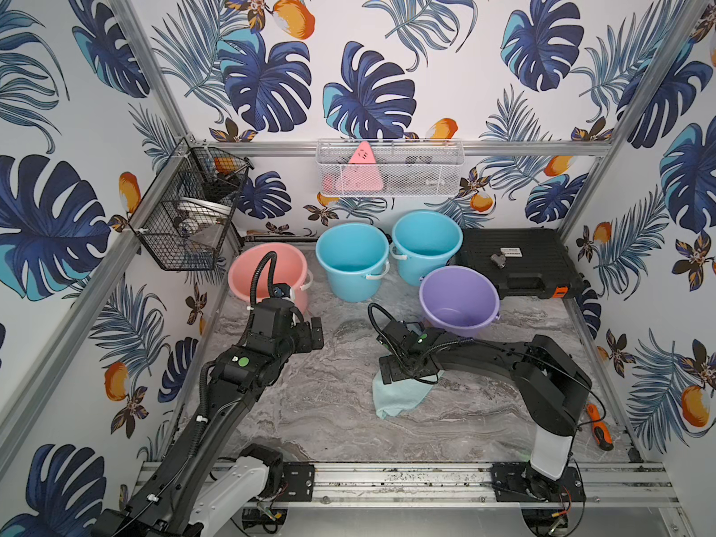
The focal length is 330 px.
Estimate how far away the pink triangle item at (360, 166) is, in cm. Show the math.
Edge pixels: (360, 143), (360, 190)
Physical size ≈ 12.5 cm
Apparent size = 190 - 143 = 47 px
Distance from the camera = focal length * physical size / apparent size = 330 * 12.5 / 47 = 87.8 cm
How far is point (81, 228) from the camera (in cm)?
61.7
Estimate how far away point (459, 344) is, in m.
0.602
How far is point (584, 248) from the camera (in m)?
1.105
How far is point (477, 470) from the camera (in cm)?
79.1
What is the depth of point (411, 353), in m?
0.663
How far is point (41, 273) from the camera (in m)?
0.541
